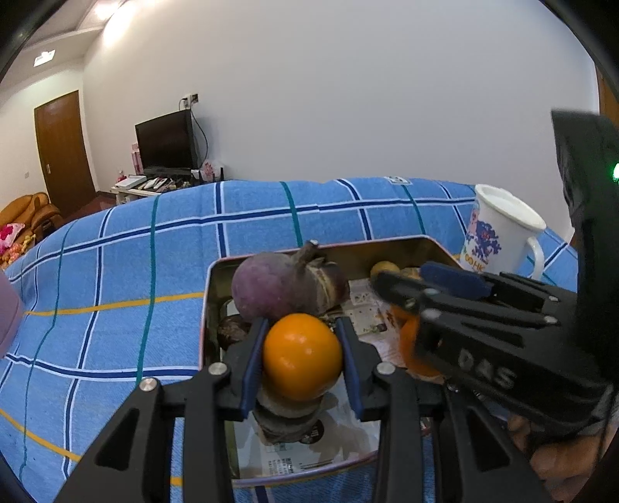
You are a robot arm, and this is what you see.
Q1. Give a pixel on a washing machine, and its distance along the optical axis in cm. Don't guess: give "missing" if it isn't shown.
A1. missing

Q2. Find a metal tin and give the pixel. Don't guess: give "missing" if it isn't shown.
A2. (205,310)

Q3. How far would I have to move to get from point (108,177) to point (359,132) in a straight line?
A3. 347.7 cm

